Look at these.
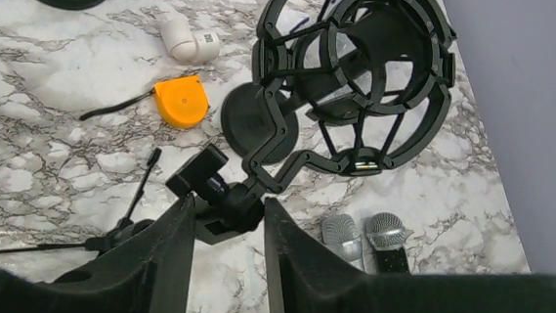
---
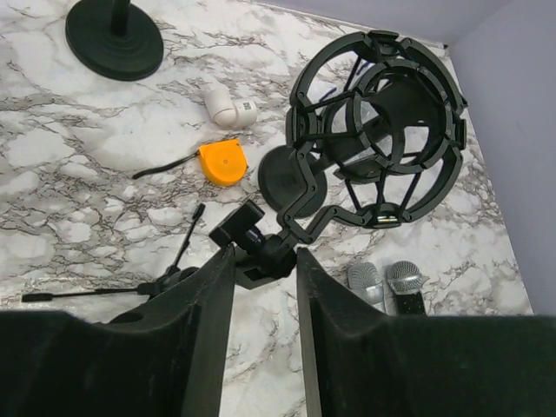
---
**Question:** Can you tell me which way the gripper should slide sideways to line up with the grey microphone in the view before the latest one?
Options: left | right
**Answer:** right

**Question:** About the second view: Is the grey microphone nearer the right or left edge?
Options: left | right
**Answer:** right

